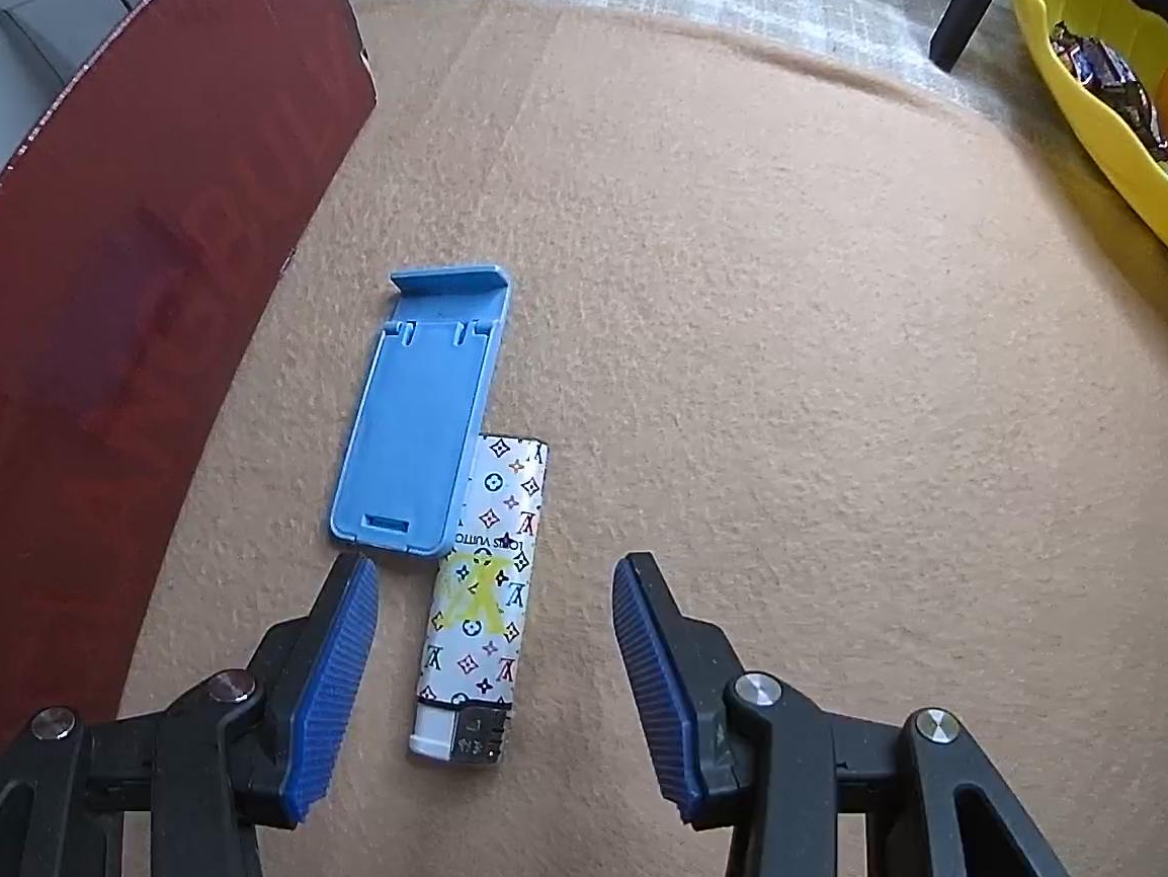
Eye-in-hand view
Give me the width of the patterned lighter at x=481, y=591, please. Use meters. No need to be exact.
0.02 meters
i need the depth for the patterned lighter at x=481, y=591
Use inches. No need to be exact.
6 inches
